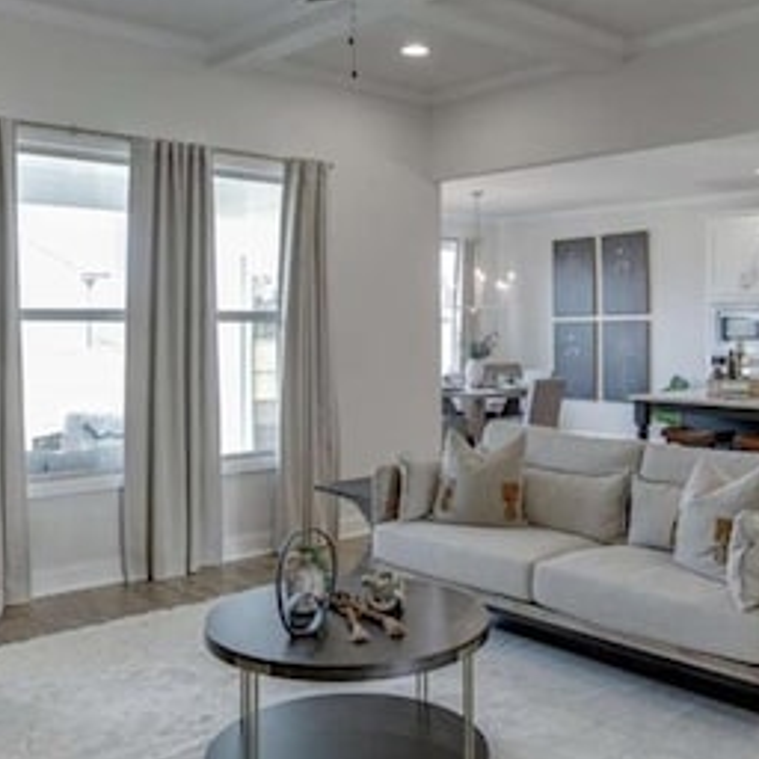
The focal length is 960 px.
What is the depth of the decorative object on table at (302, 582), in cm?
307.2
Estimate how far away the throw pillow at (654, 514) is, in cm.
419.5
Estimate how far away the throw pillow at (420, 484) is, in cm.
481.2
